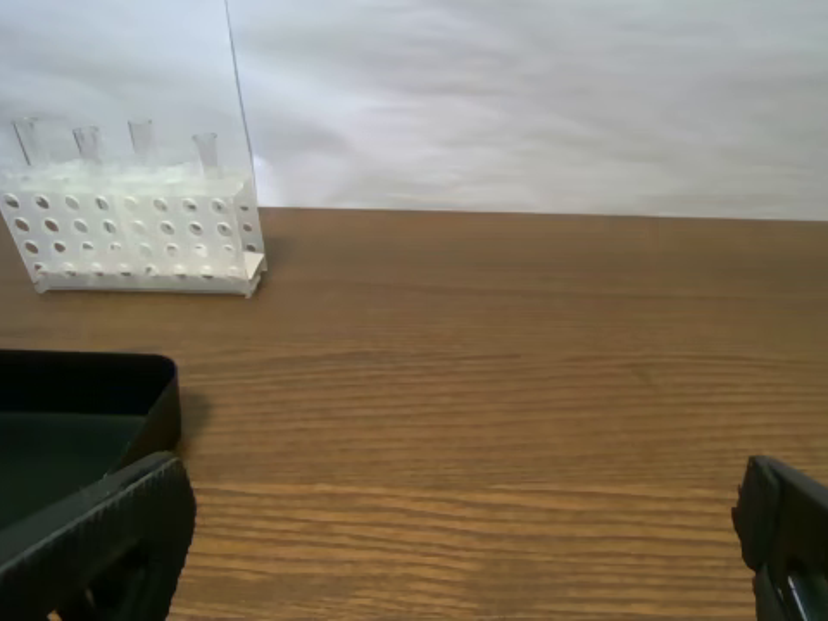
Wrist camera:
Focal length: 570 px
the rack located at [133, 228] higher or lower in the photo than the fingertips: higher
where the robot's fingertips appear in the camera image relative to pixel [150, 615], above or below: above
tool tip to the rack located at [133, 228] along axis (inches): 12
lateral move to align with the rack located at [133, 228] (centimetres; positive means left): 28
